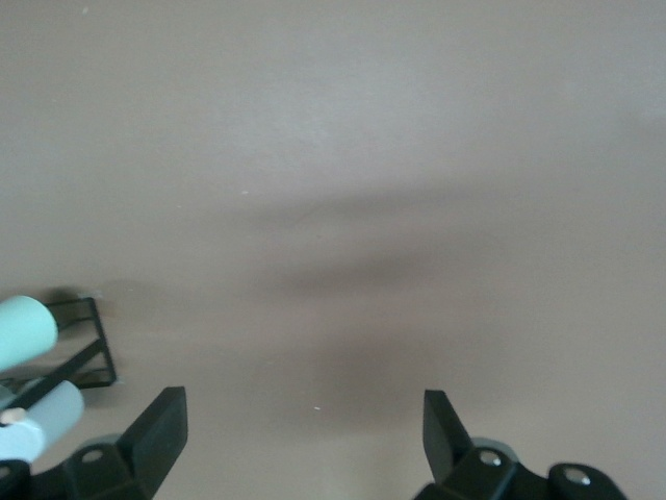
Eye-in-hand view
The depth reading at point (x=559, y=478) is 10 cm.
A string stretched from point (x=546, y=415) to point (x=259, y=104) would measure 60 cm.
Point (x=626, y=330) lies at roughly 57 cm from the camera.
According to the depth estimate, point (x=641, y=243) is 54 cm from the camera.
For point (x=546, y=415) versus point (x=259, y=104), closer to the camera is point (x=259, y=104).
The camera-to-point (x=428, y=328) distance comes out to 57 cm.
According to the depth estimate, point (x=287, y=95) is 49 cm from the camera.
